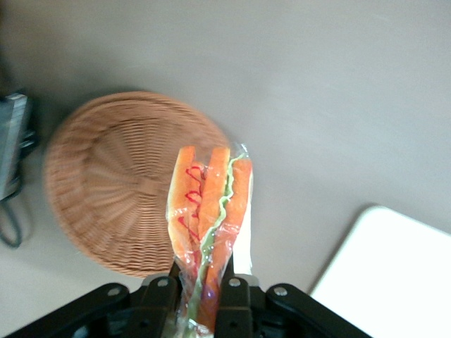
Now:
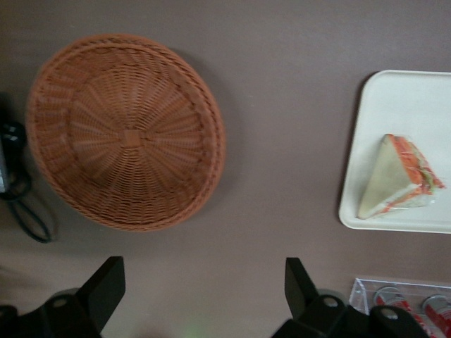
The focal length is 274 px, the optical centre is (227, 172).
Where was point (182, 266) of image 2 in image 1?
hidden
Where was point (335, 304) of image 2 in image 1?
on the gripper
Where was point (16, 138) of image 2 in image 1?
[30, 143]
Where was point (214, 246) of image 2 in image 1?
hidden
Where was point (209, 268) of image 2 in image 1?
hidden
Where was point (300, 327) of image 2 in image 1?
on the gripper
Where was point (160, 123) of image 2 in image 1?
hidden
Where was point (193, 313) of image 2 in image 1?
out of view
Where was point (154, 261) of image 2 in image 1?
hidden
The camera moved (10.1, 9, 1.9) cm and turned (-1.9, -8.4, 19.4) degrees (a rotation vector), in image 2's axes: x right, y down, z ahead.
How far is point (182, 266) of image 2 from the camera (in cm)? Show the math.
Match in image 1: hidden, so can't triangulate
Estimated depth ≈ 53.8 cm
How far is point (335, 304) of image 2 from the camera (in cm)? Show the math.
Match in image 1: it moves with the camera, so can't triangulate
Estimated depth ≈ 10.1 cm
